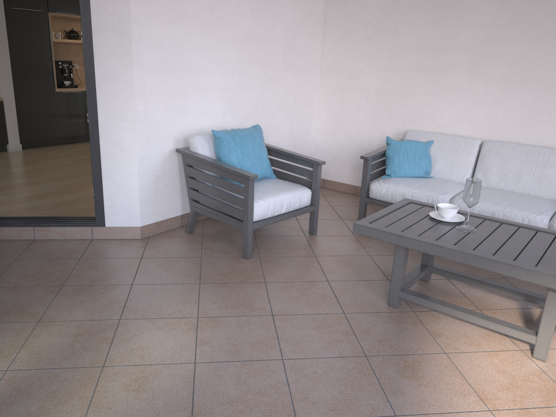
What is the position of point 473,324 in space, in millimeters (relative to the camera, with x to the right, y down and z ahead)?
(1062, 629, 2612)

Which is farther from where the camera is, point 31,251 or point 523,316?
point 31,251

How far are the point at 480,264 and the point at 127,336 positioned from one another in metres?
1.74

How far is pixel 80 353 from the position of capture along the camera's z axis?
2.21 meters

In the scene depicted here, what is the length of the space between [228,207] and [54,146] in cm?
508

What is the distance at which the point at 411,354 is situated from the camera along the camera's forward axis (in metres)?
2.31

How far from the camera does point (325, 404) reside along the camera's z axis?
1.95 meters

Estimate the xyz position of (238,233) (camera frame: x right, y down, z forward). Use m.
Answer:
(-0.31, 0.19, 3.79)

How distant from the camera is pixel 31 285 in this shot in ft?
9.23

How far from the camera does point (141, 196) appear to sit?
11.5 ft

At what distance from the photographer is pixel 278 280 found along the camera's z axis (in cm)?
302

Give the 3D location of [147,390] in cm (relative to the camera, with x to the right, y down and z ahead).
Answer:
(-54, 75, 199)

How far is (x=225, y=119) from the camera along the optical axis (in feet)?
13.2

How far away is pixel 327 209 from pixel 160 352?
256 cm

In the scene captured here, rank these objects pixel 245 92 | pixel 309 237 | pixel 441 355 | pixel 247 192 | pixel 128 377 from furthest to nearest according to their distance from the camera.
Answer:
1. pixel 245 92
2. pixel 309 237
3. pixel 247 192
4. pixel 441 355
5. pixel 128 377

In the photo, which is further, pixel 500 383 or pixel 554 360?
pixel 554 360

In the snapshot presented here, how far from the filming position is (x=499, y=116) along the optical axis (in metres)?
4.01

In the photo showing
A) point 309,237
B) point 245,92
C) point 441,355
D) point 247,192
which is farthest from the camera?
point 245,92

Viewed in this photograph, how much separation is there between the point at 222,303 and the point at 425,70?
288cm

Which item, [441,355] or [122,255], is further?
[122,255]

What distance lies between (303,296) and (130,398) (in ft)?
3.91

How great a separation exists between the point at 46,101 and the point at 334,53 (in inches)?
179

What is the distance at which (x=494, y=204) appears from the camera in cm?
344
